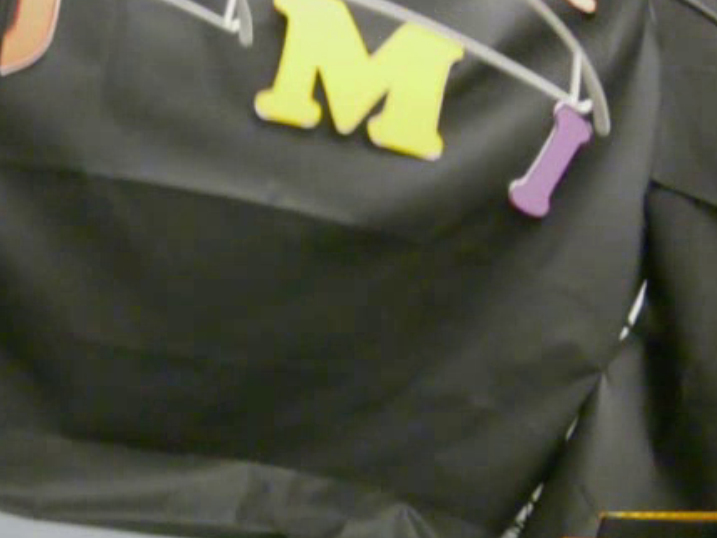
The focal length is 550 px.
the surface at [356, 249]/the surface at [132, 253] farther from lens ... the surface at [356, 249]
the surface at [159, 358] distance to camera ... 920 mm
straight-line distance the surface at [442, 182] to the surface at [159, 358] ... 651 mm
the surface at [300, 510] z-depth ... 1060 mm
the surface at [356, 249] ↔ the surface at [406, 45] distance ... 436 mm
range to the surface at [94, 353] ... 875 mm
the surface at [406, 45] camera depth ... 887 mm
